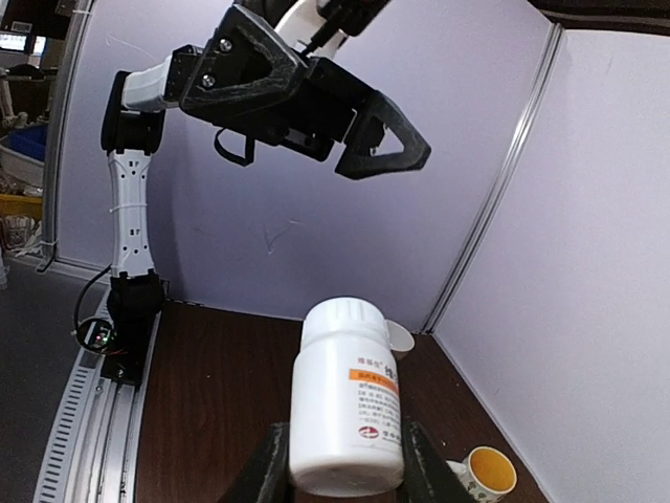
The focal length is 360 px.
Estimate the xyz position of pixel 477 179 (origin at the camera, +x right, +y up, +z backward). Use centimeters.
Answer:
(35.0, 17.6, -84.9)

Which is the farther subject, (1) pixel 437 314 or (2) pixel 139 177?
(1) pixel 437 314

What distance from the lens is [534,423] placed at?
621mm

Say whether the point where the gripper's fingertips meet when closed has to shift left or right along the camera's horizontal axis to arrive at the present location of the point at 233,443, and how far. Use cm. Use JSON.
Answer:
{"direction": "left", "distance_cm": 15.8}

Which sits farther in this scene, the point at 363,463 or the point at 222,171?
the point at 222,171

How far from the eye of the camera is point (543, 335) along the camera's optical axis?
2.190 ft

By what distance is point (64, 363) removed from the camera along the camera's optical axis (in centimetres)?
43.0

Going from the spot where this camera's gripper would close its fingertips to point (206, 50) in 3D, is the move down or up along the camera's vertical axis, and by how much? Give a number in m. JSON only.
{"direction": "up", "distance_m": 0.161}

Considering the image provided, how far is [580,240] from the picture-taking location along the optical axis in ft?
2.055

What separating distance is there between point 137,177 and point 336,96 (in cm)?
39.7

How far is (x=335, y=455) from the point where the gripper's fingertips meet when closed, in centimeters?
2.3

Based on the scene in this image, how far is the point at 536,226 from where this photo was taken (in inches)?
29.34

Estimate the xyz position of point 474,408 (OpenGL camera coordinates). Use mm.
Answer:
(307, -363, -717)

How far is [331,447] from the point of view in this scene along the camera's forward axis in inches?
2.84

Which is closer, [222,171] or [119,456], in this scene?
[119,456]

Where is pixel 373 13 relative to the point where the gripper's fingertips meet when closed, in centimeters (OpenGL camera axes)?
(2.0, 21.0, -10.6)

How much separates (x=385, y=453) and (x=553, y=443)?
2.420 ft

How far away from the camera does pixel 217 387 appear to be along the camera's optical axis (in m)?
0.542

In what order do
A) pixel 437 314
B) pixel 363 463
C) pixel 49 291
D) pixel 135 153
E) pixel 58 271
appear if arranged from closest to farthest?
1. pixel 363 463
2. pixel 135 153
3. pixel 49 291
4. pixel 58 271
5. pixel 437 314

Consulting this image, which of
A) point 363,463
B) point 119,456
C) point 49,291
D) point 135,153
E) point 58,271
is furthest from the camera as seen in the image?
point 58,271

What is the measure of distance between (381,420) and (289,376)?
0.597 metres

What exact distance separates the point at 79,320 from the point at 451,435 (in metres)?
0.749

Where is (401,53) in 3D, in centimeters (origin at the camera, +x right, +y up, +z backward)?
(12.7, 40.2, -65.3)

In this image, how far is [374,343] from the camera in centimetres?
10.1

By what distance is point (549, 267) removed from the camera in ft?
2.270

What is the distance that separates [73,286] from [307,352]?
2.374 feet

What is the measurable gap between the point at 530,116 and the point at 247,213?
2.418 feet
